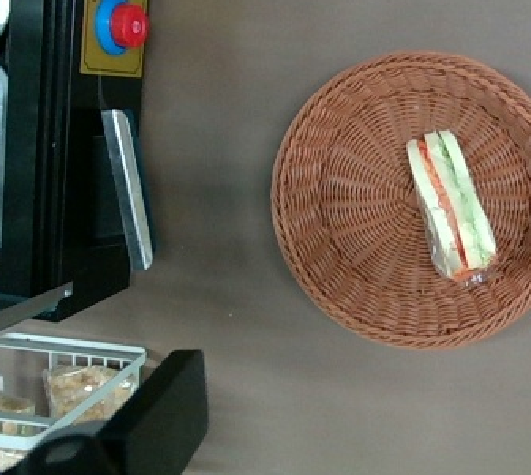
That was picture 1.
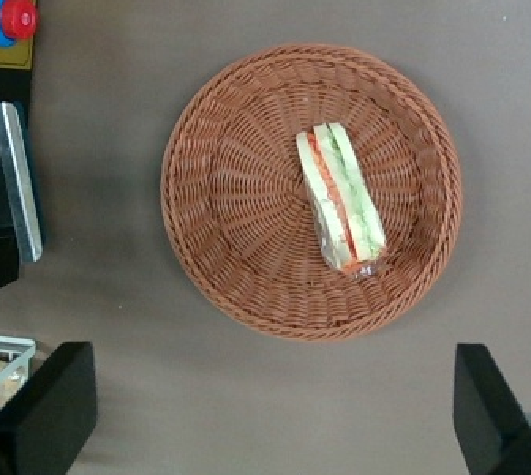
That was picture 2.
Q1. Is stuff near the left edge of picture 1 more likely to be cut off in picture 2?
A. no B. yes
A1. B. yes

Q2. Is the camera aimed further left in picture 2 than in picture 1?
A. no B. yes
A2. A. no

